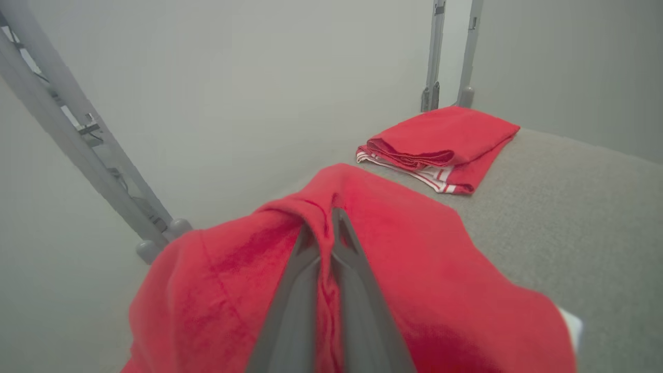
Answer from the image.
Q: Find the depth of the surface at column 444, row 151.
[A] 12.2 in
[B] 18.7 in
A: A
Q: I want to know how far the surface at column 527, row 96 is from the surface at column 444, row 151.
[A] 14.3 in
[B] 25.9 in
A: B
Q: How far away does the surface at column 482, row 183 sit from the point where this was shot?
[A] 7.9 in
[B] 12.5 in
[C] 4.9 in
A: B
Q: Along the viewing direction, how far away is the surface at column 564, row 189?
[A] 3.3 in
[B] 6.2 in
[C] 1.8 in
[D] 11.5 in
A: D
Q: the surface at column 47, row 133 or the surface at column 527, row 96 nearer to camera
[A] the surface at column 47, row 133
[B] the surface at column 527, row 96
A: A
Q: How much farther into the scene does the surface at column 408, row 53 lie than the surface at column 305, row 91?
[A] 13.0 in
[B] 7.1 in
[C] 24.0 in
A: B
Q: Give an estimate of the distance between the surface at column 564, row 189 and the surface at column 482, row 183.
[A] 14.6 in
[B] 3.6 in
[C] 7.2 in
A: B
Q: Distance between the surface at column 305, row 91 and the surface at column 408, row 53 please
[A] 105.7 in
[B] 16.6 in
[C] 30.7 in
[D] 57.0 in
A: B
